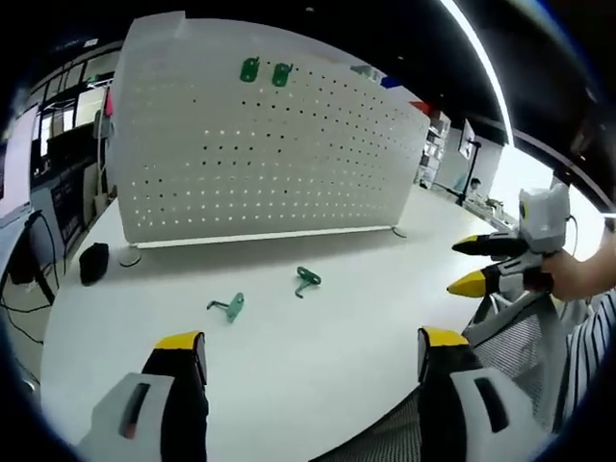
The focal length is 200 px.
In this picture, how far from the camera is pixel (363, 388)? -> Depth: 180 millimeters.
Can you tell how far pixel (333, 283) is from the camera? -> Roughly 336 millimeters.
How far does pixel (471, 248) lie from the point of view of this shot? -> It's about 240 millimeters away.
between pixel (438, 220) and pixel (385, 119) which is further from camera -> Pixel (438, 220) is the more distant one.
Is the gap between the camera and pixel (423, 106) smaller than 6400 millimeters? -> yes
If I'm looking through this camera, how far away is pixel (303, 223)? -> Its depth is about 443 millimeters.
